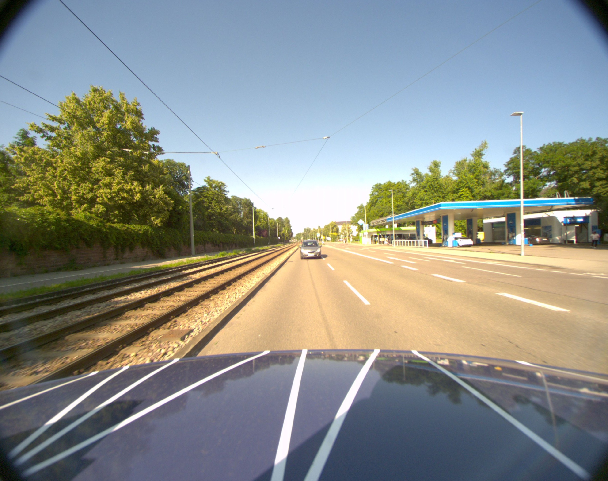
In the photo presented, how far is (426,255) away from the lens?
20.4m

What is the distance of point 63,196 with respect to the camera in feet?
53.5

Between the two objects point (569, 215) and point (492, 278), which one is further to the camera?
point (569, 215)

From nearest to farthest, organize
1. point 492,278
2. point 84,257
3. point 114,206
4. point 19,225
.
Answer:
1. point 492,278
2. point 19,225
3. point 84,257
4. point 114,206

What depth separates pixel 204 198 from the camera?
3977cm

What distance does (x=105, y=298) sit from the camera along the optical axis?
734 cm

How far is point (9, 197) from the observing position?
1685cm

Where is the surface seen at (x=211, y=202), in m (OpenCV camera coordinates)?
(-19.04, -8.27, 43.44)

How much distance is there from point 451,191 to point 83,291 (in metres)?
72.1

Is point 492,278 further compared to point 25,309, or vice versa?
point 492,278

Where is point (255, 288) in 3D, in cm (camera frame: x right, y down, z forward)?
(-177, 160, 757)

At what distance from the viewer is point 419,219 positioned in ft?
121

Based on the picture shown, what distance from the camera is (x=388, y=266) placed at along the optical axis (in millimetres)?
12110

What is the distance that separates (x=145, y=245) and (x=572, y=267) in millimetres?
28575

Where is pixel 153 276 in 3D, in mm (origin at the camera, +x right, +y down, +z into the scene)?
(-8155, 1806, 11490)

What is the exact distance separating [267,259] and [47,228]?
13.7 meters

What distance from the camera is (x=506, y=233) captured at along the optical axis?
30468 mm

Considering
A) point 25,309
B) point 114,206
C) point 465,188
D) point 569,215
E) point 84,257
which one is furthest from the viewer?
point 465,188

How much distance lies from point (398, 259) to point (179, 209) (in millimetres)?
21663

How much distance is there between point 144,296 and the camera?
7358 millimetres

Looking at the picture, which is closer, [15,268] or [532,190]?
[15,268]

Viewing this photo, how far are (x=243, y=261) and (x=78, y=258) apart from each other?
10.3 meters

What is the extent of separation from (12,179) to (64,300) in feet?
67.3
